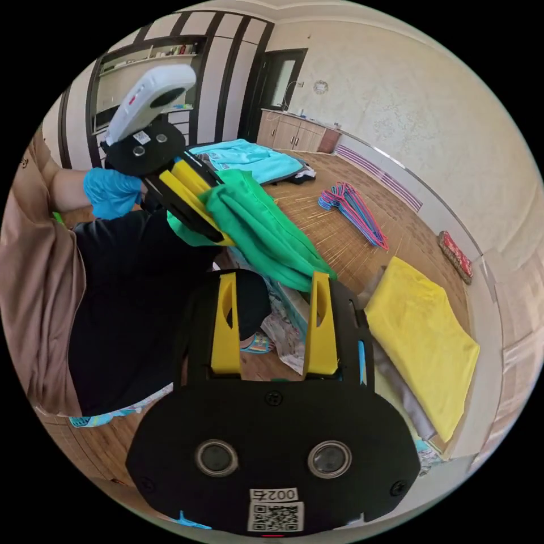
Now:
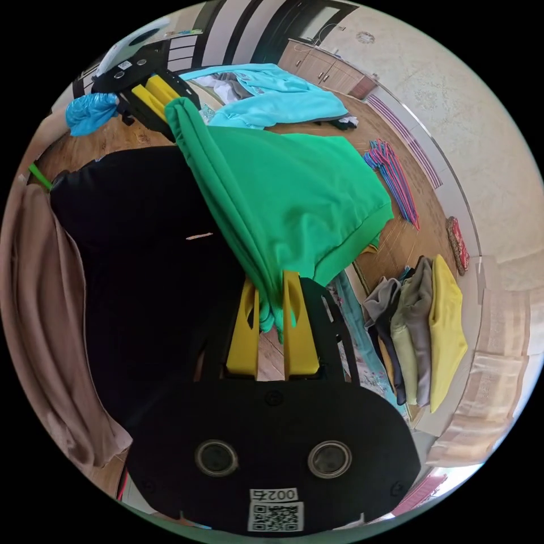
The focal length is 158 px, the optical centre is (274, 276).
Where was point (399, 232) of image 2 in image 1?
[366, 258]
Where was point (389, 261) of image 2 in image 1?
[352, 285]
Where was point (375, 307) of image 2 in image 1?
hidden
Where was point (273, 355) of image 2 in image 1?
hidden
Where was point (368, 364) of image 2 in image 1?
hidden
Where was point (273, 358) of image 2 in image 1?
hidden
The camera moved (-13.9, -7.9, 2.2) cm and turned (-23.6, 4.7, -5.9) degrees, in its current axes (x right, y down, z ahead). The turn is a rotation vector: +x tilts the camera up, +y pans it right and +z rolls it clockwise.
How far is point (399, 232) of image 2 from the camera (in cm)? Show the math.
In image 1: (366, 258)
Lens distortion: too large to triangulate
Depth ≈ 43.6 cm
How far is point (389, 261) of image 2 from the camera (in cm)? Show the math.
In image 1: (352, 285)
Lens distortion: too large to triangulate
Depth ≈ 37.9 cm
